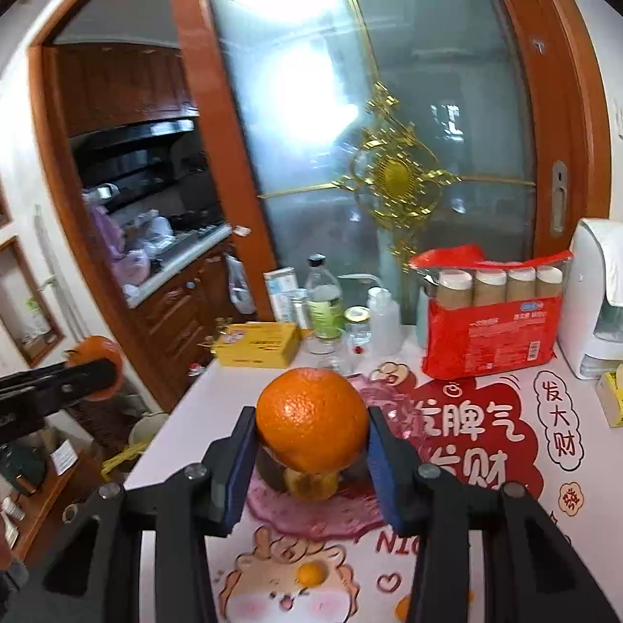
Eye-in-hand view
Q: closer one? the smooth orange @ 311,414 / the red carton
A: the smooth orange
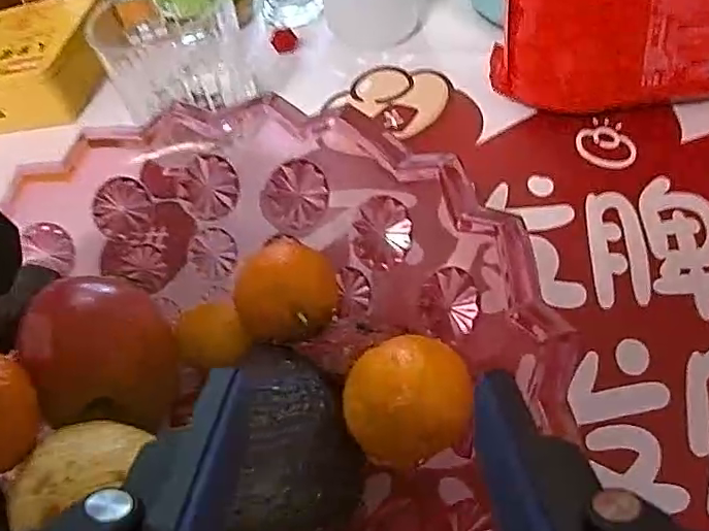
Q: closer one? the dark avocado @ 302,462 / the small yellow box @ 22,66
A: the dark avocado
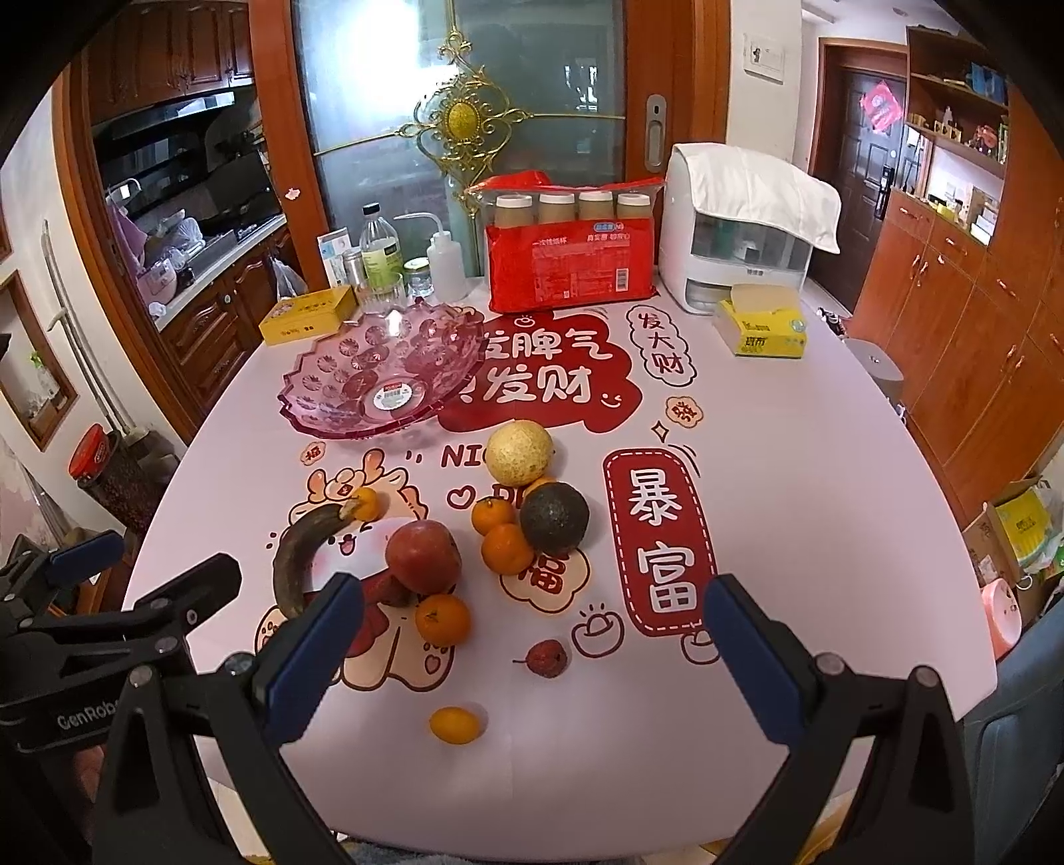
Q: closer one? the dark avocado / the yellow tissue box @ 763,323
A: the dark avocado
